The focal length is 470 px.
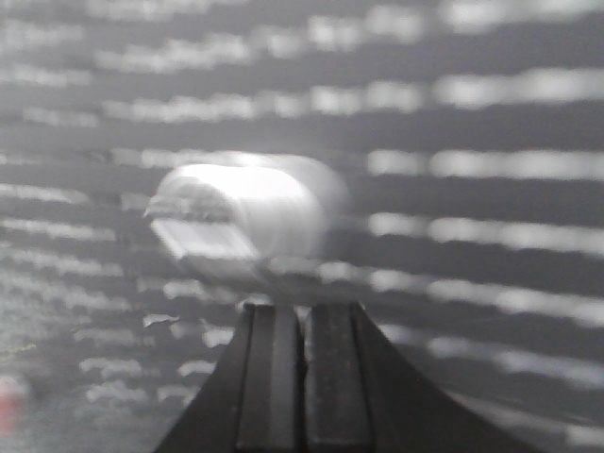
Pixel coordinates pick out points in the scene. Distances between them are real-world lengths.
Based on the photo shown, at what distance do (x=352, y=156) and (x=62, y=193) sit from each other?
129 millimetres

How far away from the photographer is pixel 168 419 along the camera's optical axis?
0.211 metres

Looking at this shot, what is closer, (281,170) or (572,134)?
(572,134)

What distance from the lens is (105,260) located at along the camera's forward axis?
0.645 feet

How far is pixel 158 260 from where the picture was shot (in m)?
0.181

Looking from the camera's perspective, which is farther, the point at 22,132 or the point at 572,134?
the point at 22,132

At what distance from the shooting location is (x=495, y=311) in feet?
0.431

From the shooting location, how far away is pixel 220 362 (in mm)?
86

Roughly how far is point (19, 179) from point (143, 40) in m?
0.104

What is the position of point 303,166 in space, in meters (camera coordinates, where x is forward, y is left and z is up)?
(0.139, -0.001, 0.013)

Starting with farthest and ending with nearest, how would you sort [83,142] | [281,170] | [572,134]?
[83,142] > [281,170] > [572,134]

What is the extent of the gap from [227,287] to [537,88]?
11.4cm

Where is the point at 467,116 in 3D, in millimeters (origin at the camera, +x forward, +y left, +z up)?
(120, -43, 24)

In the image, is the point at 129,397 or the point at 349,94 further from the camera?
the point at 129,397

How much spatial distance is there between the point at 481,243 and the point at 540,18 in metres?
0.057

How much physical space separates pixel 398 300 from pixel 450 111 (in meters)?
0.058

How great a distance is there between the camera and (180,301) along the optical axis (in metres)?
0.184

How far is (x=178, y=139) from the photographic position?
15.4 cm

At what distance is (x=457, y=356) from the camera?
0.140 metres

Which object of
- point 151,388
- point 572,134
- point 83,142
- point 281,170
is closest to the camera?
point 572,134

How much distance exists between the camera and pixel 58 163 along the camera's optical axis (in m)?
0.190

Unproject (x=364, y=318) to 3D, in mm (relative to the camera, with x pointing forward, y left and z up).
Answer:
(101, -14, -23)

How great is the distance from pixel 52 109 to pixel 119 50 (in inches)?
1.85
